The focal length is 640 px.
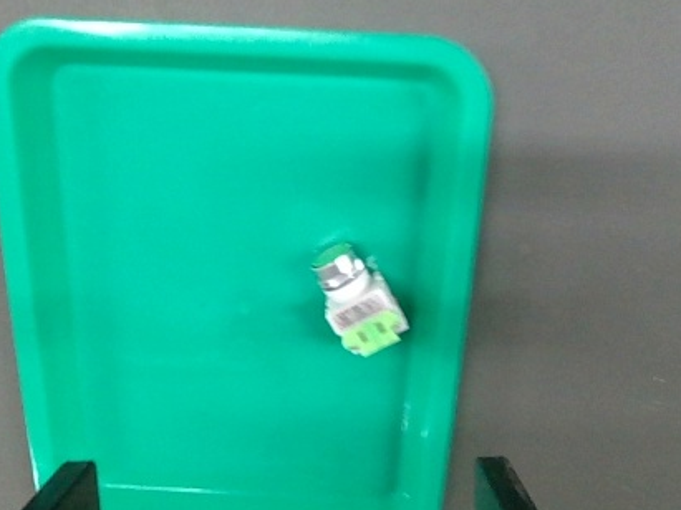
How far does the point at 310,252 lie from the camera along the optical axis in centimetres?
38.6

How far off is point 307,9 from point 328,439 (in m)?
0.269

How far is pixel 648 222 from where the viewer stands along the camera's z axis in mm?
381

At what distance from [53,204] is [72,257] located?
35 mm

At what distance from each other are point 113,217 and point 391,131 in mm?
170

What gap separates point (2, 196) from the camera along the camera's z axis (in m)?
0.345

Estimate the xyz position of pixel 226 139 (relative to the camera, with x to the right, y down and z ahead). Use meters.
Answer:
(-0.065, -0.065, 0.363)

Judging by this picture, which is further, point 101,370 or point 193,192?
point 101,370

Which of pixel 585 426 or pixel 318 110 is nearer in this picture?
pixel 318 110

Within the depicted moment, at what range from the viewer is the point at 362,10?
13.42 inches

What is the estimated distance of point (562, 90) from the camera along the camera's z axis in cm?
35.6

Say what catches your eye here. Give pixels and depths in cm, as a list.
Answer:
- tray [45, 269]: 37.1 cm

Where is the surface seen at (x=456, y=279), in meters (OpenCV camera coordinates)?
(0.065, 0.013, 0.361)

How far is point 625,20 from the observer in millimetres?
344

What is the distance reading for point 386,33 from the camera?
1.131 feet

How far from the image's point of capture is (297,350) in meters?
0.407

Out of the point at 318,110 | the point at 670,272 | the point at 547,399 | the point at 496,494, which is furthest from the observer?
the point at 547,399
